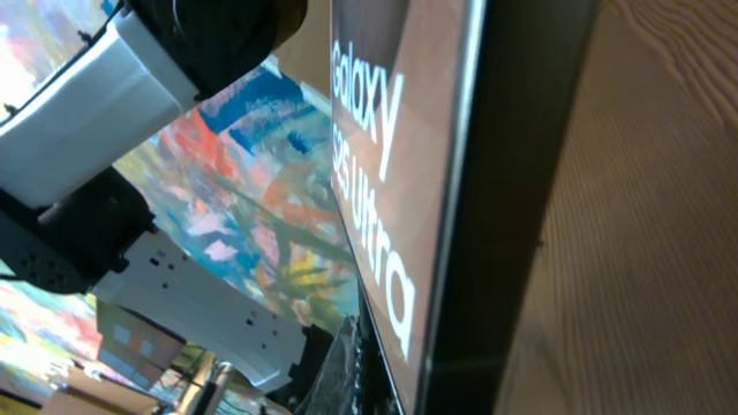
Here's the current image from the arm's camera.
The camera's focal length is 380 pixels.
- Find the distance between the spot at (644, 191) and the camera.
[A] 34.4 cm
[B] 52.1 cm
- [A] 34.4 cm
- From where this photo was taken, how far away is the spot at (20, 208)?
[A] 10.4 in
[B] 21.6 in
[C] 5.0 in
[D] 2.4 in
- [A] 10.4 in
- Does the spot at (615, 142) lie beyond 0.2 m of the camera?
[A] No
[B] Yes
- [B] Yes
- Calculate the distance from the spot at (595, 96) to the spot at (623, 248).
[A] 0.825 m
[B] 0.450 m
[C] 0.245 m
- [C] 0.245 m
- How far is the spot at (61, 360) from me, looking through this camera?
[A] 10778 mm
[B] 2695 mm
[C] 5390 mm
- [B] 2695 mm
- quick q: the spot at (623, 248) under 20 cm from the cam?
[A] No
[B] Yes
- [A] No
